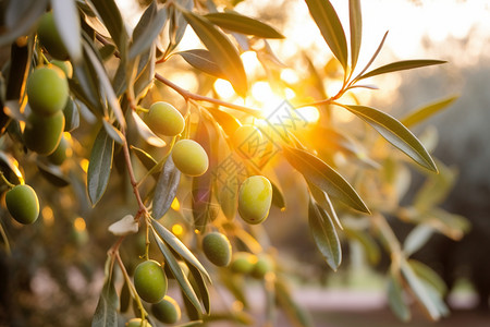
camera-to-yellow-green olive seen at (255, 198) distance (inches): 15.2
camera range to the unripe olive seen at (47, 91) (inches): 12.1
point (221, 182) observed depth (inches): 17.4
